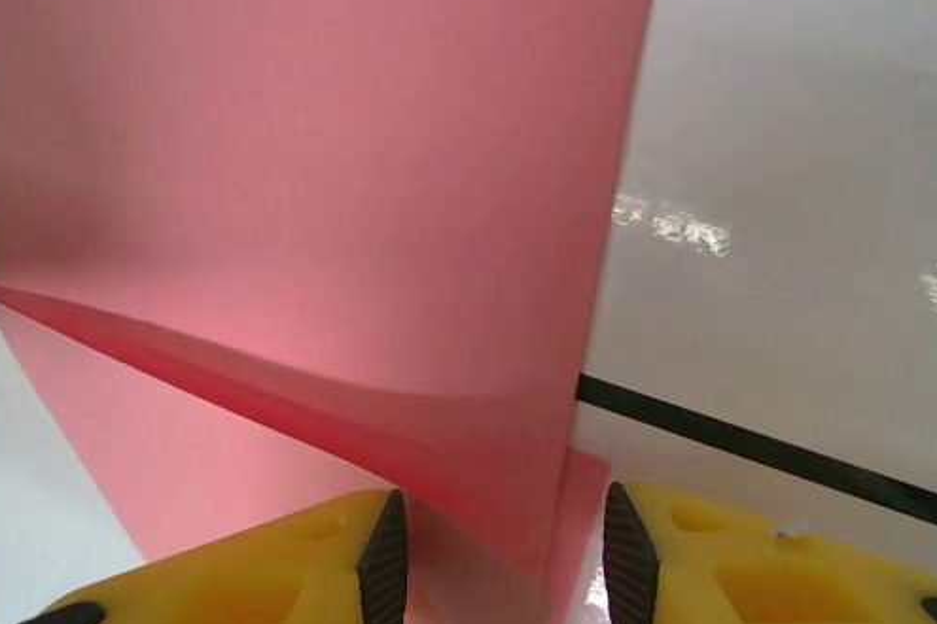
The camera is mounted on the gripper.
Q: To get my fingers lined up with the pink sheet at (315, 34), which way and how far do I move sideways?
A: left by 3.0 cm
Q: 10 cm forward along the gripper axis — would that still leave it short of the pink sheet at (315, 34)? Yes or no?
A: no
